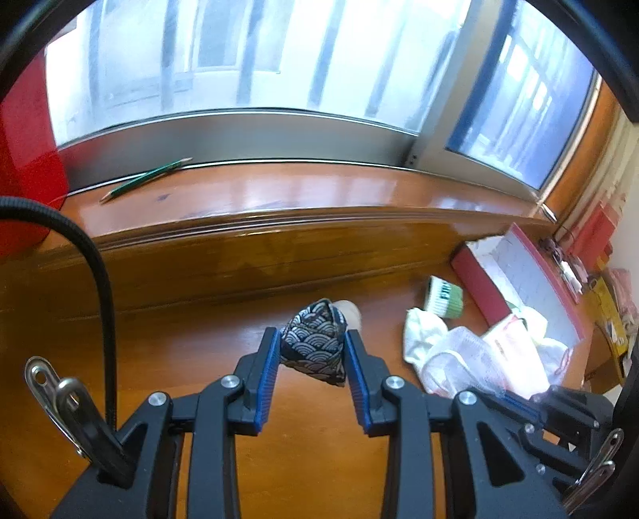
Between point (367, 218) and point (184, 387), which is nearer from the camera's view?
point (184, 387)

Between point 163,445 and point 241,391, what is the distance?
0.112 feet

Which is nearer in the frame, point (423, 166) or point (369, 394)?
point (369, 394)

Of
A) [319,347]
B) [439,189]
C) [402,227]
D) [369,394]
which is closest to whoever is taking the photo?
[369,394]

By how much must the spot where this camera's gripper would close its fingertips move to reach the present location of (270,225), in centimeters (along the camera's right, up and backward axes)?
(-3.3, 7.4, -7.1)

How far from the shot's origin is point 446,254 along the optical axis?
336mm

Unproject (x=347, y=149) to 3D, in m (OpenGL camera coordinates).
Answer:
(0.051, 0.165, -0.298)

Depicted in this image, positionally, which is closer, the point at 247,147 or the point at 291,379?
the point at 291,379

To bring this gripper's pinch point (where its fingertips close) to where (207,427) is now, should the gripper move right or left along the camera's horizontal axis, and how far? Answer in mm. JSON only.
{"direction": "left", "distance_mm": 29}

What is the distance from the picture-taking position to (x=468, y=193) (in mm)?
328

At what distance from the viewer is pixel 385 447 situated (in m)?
0.178

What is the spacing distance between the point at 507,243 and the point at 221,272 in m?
0.492

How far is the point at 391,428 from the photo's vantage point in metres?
0.065

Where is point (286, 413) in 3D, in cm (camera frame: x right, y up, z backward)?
(-2.0, -12.3, -18.9)

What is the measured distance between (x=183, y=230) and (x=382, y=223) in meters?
0.186

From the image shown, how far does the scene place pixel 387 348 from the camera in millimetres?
245

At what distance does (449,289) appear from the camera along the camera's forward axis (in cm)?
27.0

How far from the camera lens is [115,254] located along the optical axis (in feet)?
0.518

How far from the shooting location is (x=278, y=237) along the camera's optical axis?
20.9 centimetres

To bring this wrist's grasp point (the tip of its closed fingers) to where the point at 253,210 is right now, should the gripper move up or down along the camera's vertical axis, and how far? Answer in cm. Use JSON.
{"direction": "up", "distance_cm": 8.8}

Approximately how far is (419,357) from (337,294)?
115 mm

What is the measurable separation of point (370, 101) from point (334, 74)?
0.286ft

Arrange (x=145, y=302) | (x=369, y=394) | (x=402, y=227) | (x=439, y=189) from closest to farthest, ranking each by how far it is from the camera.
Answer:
(x=369, y=394), (x=145, y=302), (x=402, y=227), (x=439, y=189)

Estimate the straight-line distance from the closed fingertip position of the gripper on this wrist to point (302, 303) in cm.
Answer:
13.1

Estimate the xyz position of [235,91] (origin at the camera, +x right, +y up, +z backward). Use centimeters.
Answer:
(-10.8, 26.2, -27.1)

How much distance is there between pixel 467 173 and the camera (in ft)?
1.160

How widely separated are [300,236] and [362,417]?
16.8 centimetres
